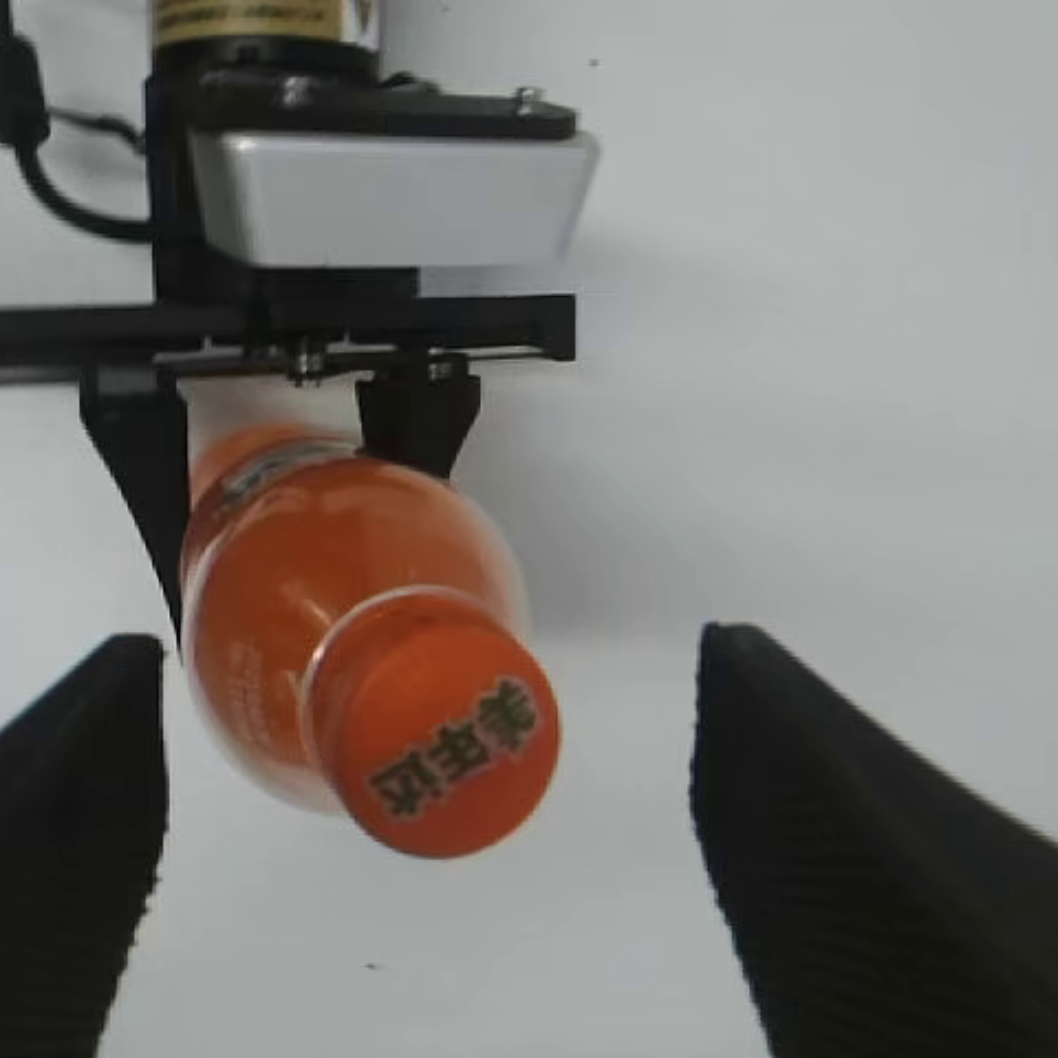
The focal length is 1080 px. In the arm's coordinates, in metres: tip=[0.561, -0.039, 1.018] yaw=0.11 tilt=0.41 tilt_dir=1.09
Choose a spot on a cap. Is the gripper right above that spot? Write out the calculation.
Cap: pixel (439, 748)
Where the gripper would land: (427, 700)
Offset right in the image ≈ 0.001 m
Offset up in the image ≈ -0.006 m
Image right, in the arm's axes = (cos(yaw), sin(yaw)) = (cos(0.11), sin(0.11)) = (0.994, 0.110)
Image up, in the arm's axes = (-sin(yaw), cos(yaw)) = (-0.110, 0.994)
Move = offset right × image right + offset up × image up = 0.001 × (0.994, 0.110) + (-0.006) × (-0.110, 0.994) = (0.002, -0.006) m
Target = tip + move = (0.561, -0.039) + (0.002, -0.006) = (0.563, -0.045) m
Length of the move = √(0.002² + (-0.006)²) = 0.006 m
Lined up (within 0.02 m)? 0.006 < 0.02, so yes
